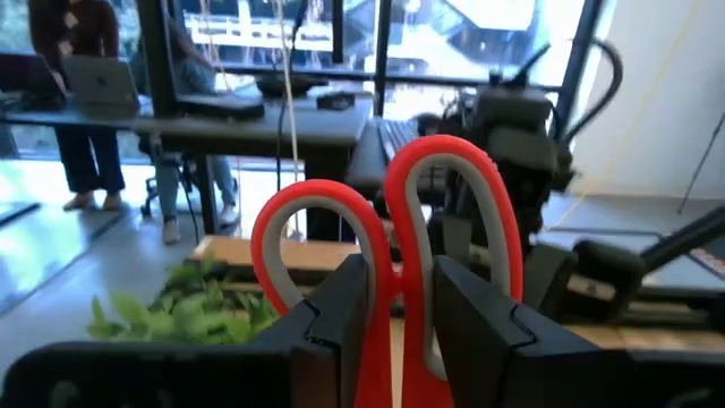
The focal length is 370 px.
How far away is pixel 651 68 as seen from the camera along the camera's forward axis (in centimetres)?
273.7

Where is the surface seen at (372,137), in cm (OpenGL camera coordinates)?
(1.8, 20.0, -104.8)

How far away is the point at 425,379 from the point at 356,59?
3.300 m

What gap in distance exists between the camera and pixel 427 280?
0.101m

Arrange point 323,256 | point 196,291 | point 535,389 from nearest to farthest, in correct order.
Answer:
1. point 535,389
2. point 196,291
3. point 323,256

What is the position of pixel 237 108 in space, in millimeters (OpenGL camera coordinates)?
(-276, 215, -786)

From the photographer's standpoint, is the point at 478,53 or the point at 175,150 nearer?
the point at 175,150

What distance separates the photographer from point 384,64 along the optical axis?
3.101 metres

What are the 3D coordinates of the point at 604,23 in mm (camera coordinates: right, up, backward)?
(1763, 1366, -2682)

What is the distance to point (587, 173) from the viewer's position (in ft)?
10.140

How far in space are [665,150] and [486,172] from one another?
12.486 feet

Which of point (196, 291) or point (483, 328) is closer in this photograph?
point (483, 328)

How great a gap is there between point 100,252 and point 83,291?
1.322 feet

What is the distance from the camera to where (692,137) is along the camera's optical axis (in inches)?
115.97

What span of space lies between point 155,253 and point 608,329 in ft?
7.823

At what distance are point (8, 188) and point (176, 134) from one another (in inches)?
118.70

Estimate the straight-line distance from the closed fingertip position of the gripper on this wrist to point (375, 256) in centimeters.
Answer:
1.2

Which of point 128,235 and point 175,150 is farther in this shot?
point 128,235

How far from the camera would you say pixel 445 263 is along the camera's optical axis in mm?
95

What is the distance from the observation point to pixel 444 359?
90 mm

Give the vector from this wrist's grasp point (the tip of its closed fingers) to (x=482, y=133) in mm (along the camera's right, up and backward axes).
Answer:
(70, 71, -143)

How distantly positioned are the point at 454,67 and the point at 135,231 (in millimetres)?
2785

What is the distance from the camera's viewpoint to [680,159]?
3.021 meters

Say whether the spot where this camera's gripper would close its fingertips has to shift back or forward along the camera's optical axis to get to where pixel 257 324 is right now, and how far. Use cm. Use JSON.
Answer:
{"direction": "forward", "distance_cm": 16.7}

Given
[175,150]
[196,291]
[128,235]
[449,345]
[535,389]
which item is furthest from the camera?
[128,235]

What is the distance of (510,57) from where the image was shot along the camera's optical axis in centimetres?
312.5

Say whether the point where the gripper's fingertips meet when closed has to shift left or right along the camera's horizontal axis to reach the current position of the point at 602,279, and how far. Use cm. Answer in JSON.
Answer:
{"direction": "right", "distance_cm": 15.3}
